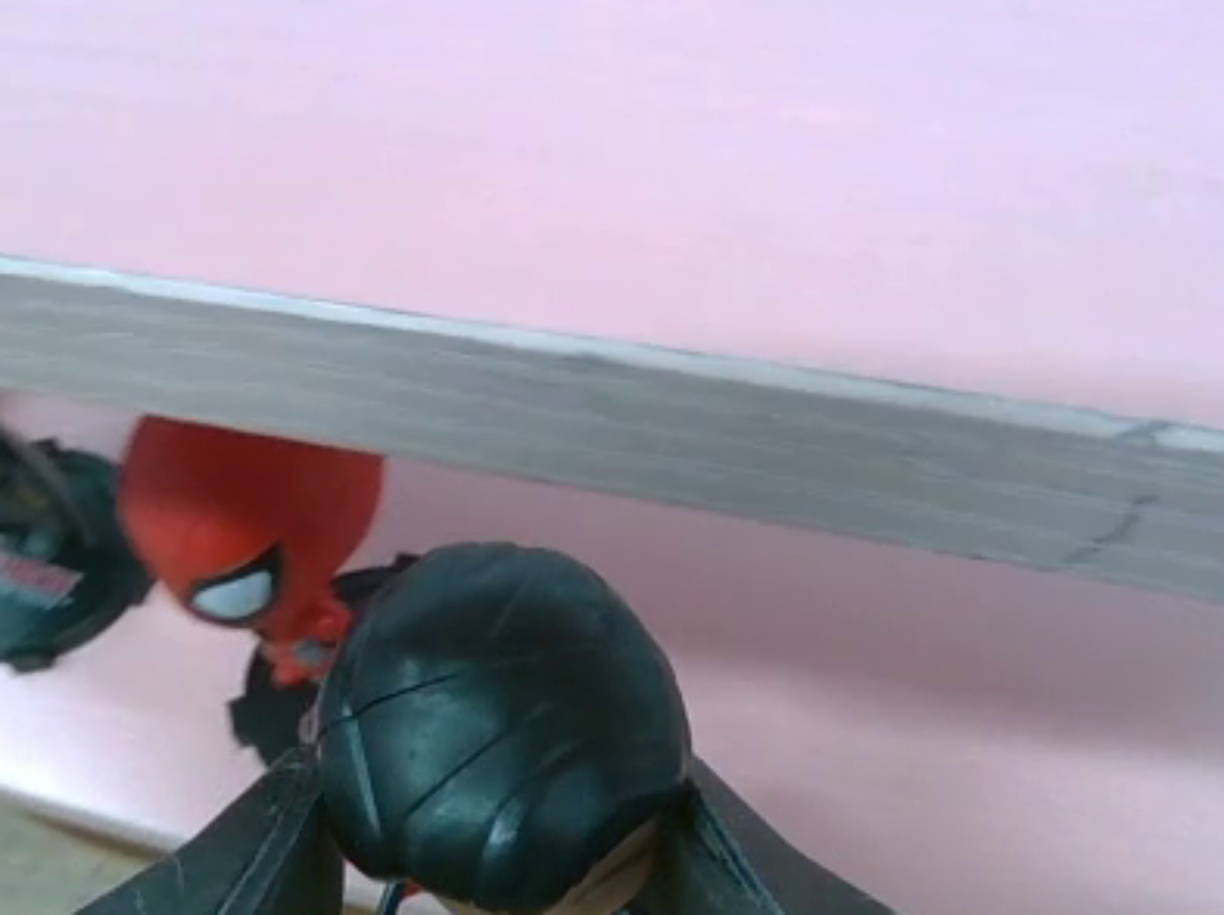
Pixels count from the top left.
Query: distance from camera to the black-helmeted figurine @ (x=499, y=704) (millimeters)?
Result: 114 mm
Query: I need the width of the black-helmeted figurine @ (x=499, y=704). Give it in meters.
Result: 0.036 m
